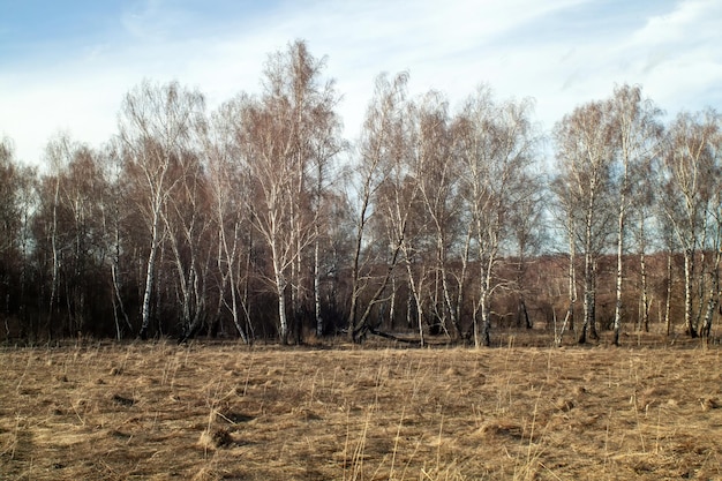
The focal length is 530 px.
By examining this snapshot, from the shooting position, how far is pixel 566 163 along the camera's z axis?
2350 cm

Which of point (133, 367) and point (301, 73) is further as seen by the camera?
point (301, 73)

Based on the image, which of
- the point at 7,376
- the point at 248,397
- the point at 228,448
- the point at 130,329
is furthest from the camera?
the point at 130,329

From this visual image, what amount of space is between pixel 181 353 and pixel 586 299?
54.1 feet

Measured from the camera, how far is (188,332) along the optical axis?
66.8 feet

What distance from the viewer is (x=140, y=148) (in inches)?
870

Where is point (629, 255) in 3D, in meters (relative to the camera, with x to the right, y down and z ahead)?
(14.70, 0.82, 29.19)

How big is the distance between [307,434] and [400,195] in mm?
15884

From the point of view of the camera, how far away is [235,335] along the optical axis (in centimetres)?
2728

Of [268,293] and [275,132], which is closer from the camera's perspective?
[275,132]

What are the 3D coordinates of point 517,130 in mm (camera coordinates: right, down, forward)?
(6180, -4333, 21047)

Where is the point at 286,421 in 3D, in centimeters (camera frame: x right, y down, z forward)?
(-92, 225, 660)

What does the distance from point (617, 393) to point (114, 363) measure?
1013cm

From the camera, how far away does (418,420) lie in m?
6.79

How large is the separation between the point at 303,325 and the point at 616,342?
13.3 m

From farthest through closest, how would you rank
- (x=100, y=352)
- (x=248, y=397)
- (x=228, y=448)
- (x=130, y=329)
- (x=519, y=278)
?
(x=519, y=278)
(x=130, y=329)
(x=100, y=352)
(x=248, y=397)
(x=228, y=448)

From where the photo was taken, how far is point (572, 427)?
635 cm

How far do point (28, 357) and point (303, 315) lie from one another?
542 inches

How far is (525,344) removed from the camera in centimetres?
2172

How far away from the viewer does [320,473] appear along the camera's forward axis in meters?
4.76

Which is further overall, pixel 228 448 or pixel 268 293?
pixel 268 293

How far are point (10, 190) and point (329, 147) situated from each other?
19.3 meters

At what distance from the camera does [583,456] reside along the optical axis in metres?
5.25
